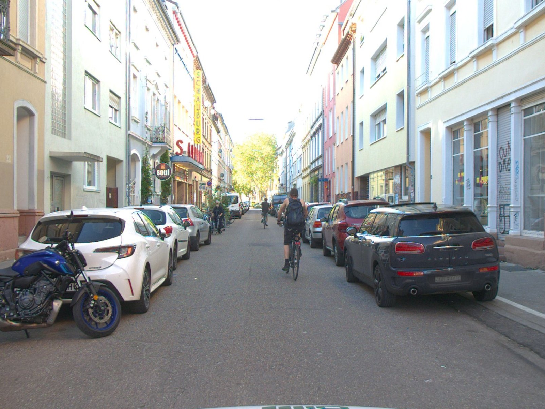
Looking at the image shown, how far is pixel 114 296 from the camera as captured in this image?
6672 mm

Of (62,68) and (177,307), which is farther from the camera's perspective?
(62,68)

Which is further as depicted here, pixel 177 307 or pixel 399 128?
pixel 399 128

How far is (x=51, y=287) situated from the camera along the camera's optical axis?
20.2 ft

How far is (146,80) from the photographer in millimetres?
29647

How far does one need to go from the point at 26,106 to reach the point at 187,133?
32.8 metres

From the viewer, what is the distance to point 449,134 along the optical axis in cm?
1724

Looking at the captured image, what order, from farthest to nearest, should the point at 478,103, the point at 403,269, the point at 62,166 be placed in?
the point at 62,166 > the point at 478,103 > the point at 403,269

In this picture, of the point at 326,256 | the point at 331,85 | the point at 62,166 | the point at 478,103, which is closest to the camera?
the point at 478,103

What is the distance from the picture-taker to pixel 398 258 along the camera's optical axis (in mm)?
7944

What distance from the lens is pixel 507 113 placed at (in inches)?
531

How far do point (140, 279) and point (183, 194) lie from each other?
37893 mm

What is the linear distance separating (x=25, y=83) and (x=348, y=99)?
23109mm

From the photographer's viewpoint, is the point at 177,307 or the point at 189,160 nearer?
the point at 177,307

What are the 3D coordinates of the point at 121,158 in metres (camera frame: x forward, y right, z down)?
(24.42, -6.68, -1.95)

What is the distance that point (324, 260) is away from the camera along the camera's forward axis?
14.9 m

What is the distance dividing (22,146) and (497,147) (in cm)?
1257

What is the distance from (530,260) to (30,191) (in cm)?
1257

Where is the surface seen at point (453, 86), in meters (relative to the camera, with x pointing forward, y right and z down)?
(16.34, 5.41, -3.35)

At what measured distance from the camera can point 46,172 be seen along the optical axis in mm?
15693

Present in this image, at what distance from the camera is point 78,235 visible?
20.9 feet

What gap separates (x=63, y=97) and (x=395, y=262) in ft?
44.0

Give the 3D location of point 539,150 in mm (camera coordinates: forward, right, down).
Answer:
(12704, 6197, -1182)
